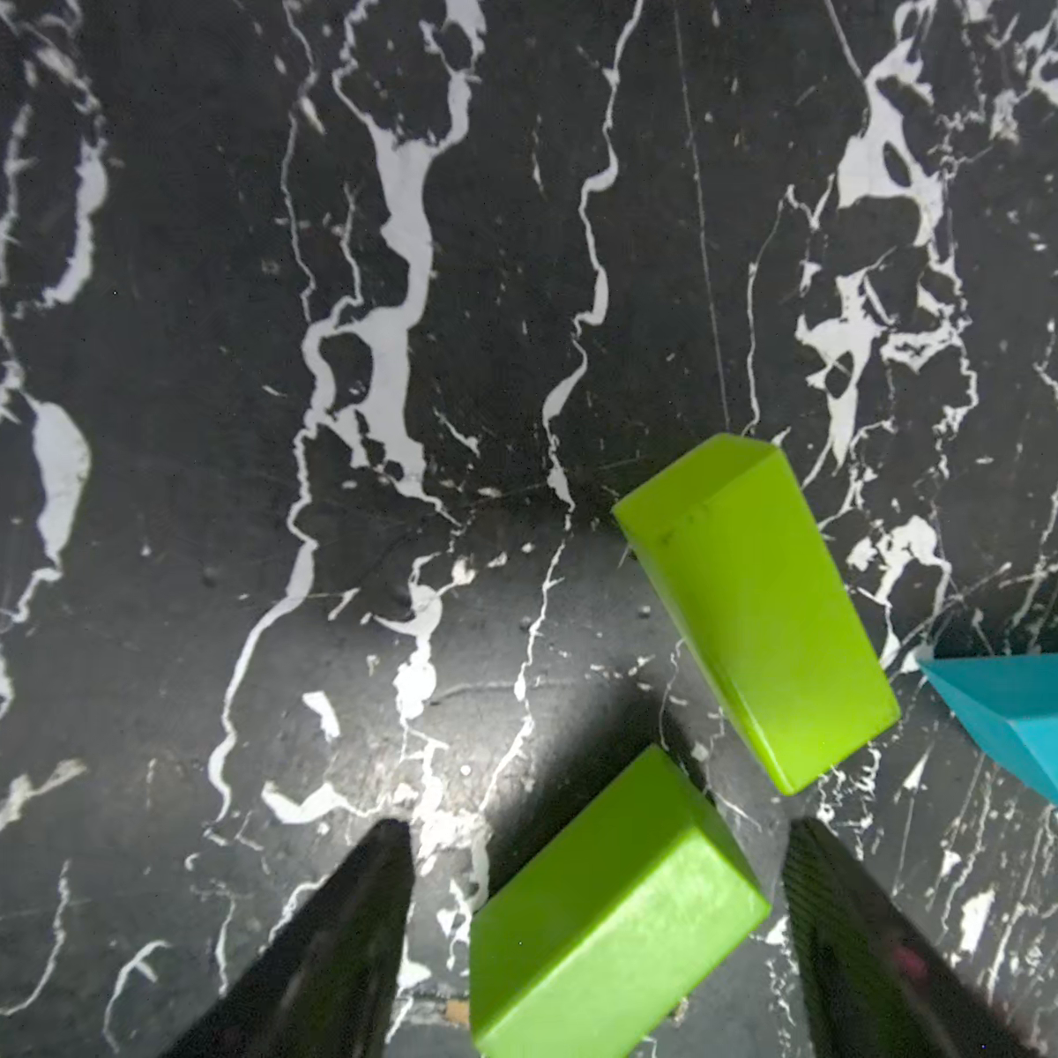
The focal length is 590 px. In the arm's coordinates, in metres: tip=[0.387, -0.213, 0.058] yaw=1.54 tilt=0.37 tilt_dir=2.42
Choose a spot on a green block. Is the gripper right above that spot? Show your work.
Green block: at (635, 901)
Where the gripper would land: (560, 719)
Offset right in the image ≈ 0.009 m
Offset up in the image ≈ -0.021 m
Image right, in the arm's axes = (cos(yaw), sin(yaw)) = (cos(1.54), sin(1.54)) = (0.031, 1.000)
Image up, in the arm's axes = (-sin(yaw), cos(yaw)) = (-1.000, 0.031)
Move = offset right × image right + offset up × image up = 0.009 × (0.031, 1.000) + (-0.021) × (-1.000, 0.031) = (0.021, 0.008) m
Target = tip + move = (0.387, -0.213) + (0.021, 0.008) = (0.408, -0.205) m
Length of the move = √(0.021² + 0.008²) = 0.022 m
Lined up (within 0.02 m)? 0.022 ≥ 0.02, so no
